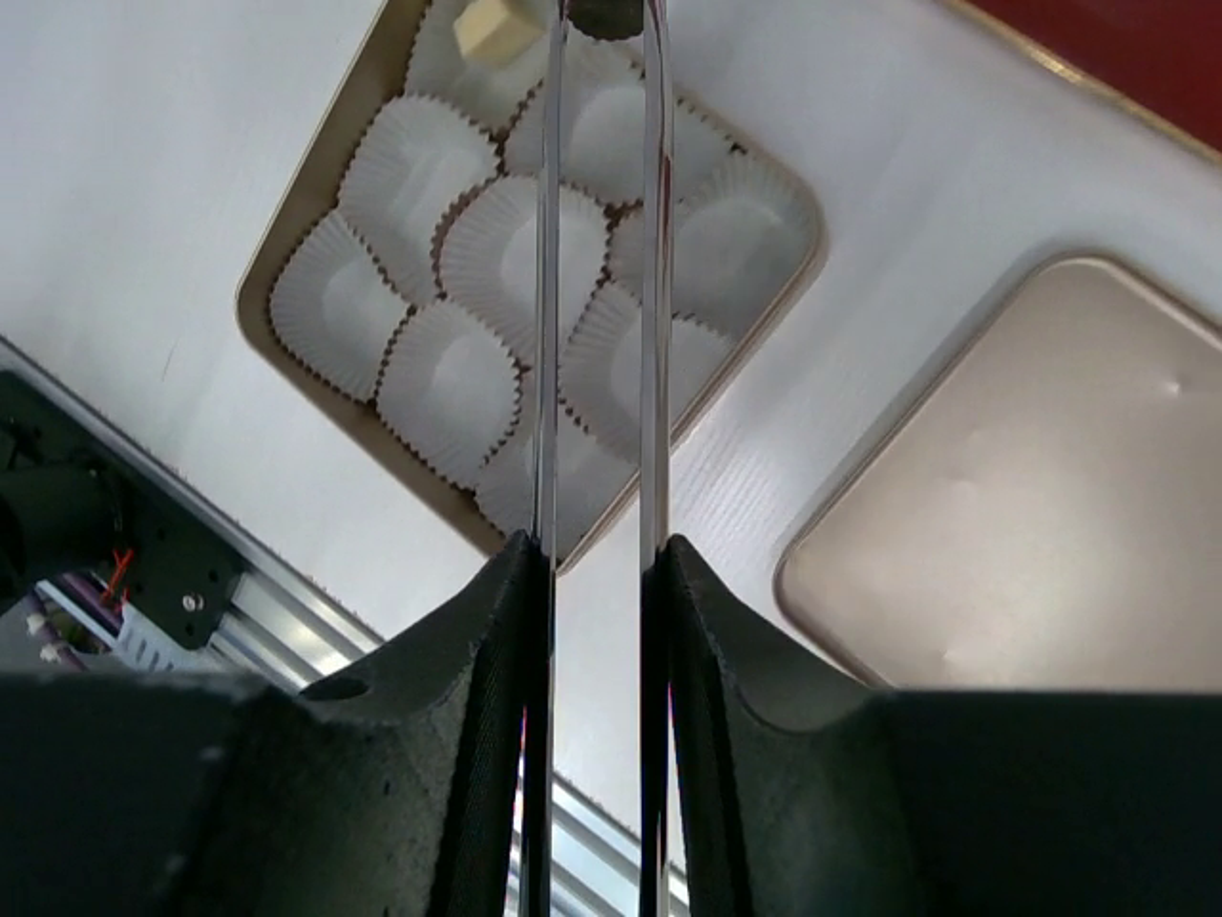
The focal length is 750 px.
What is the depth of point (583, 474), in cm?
31.1
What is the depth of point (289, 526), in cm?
39.7
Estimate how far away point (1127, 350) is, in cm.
26.9
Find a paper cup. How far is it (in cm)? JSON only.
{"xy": [337, 314], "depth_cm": 35.4}
